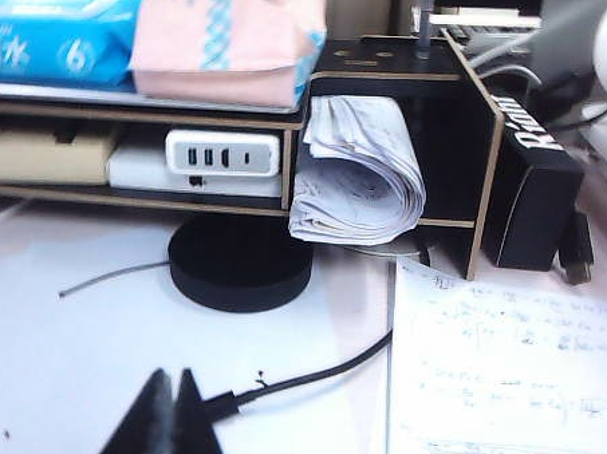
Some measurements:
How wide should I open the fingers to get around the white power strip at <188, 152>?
30 mm
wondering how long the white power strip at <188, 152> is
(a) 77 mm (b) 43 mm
(a)
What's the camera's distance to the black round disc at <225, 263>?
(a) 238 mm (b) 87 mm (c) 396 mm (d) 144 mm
(c)
